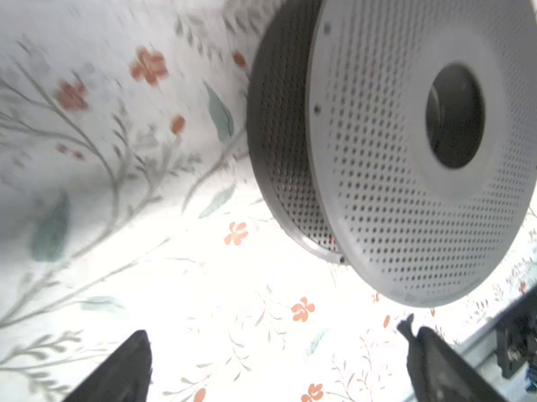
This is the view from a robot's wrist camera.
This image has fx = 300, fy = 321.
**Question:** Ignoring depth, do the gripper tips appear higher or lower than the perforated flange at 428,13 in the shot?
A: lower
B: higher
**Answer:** A

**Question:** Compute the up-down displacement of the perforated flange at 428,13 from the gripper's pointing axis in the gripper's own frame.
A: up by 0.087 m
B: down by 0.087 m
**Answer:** A

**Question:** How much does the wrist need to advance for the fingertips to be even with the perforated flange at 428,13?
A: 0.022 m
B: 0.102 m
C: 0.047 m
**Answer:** B

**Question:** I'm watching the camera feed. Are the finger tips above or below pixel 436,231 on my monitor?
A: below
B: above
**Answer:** A

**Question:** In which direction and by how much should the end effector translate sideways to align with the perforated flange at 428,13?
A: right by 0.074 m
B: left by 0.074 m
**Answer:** A

